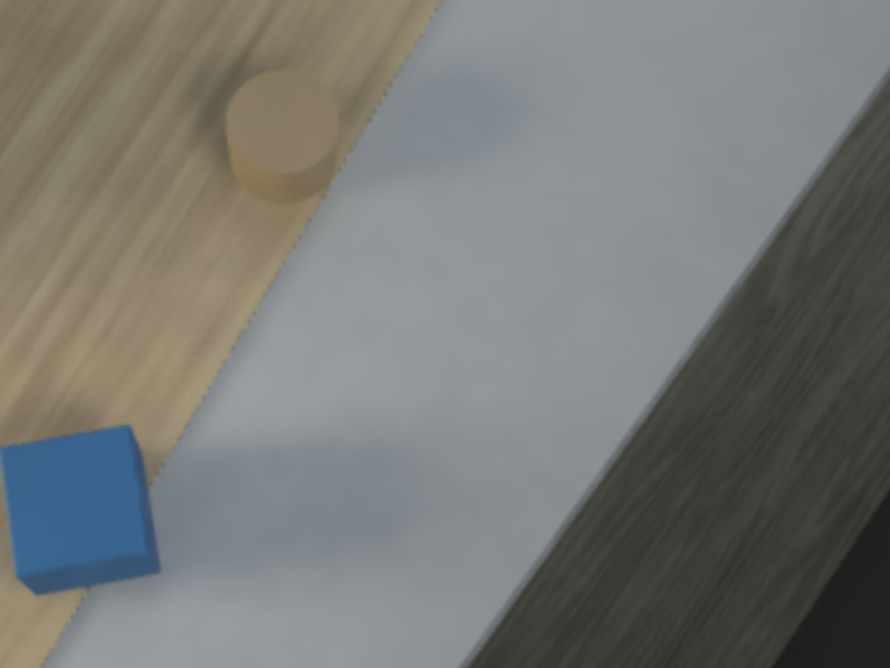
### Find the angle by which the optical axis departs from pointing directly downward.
approximately 17°

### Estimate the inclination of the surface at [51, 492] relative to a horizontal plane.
approximately 0°

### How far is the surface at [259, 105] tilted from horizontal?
approximately 0°

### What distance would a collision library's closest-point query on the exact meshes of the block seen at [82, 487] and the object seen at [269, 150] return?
approximately 88 millimetres

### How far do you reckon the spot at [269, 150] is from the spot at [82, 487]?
approximately 117 millimetres

